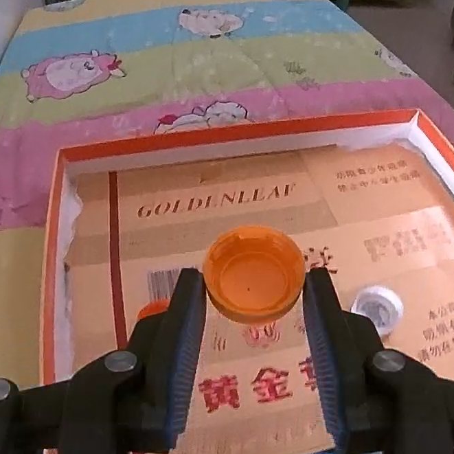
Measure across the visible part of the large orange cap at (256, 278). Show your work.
Real size: about 3.0 cm
Edges: (243, 226), (268, 322)
Apparent size = sqrt((268 - 243)^2 + (322 - 226)^2) = 99 px
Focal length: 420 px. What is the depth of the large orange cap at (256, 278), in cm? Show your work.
Distance = focal length * real size / apparent size = 420 * 3.0 / 99 = 12.7 cm
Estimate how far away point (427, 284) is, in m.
0.255
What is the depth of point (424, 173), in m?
0.331
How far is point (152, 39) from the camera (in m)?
0.496
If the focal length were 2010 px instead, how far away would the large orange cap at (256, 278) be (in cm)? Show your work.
Distance = focal length * real size / apparent size = 2010 * 3.0 / 99 = 60.9 cm
